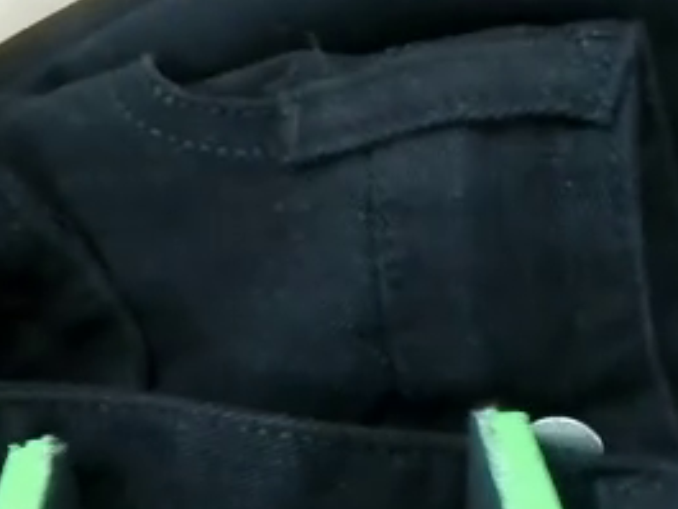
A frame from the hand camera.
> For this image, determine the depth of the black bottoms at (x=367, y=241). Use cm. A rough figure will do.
15 cm
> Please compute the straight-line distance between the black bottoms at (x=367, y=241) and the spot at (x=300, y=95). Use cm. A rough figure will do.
3 cm
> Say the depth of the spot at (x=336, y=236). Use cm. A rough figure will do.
15 cm
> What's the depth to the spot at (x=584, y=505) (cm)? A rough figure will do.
13 cm
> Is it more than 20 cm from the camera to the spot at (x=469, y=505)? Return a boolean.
False
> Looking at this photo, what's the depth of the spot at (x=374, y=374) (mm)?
147 mm
